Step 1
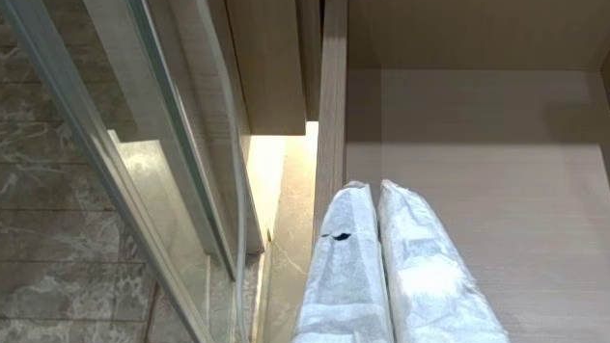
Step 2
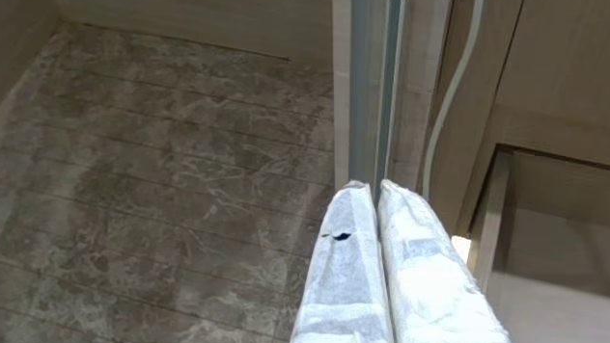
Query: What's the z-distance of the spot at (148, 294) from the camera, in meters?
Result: 0.981
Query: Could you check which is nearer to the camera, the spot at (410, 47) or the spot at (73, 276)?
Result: spot at (410, 47)
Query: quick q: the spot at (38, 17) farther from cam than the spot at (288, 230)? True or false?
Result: true
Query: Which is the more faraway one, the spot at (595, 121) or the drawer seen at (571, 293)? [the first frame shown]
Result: spot at (595, 121)
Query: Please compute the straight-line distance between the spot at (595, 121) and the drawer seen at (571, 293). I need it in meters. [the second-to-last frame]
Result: 0.170
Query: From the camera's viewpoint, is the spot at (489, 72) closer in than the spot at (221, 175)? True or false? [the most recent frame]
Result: true
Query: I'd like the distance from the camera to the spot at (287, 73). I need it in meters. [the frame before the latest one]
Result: 0.565
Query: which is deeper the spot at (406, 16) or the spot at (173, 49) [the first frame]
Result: spot at (406, 16)
